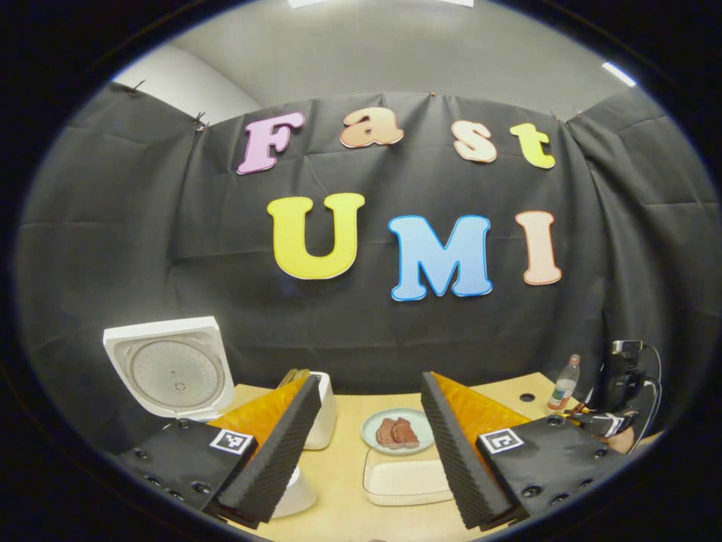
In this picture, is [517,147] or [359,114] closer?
[517,147]

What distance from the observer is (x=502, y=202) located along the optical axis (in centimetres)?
75.4

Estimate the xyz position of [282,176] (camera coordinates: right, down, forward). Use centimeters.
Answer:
(-31.9, -43.2, 86.8)

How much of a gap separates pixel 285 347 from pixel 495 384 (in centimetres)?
82.6

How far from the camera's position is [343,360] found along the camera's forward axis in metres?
0.850

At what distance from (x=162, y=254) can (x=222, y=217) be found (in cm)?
34.2

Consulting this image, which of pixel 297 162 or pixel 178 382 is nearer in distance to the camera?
pixel 178 382

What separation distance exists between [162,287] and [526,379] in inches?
60.79

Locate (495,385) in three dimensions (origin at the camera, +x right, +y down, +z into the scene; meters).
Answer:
(0.495, 0.483, 0.696)

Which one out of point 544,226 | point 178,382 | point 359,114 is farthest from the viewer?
point 359,114

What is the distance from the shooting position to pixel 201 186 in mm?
875

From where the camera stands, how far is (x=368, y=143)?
0.839 m

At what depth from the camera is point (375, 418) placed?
1.984 ft

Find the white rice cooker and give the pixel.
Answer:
[168,368]

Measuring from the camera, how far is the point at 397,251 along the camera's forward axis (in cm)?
82.2

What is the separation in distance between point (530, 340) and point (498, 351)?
0.511ft

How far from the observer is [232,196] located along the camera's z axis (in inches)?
34.33

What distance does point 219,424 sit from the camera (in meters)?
0.076
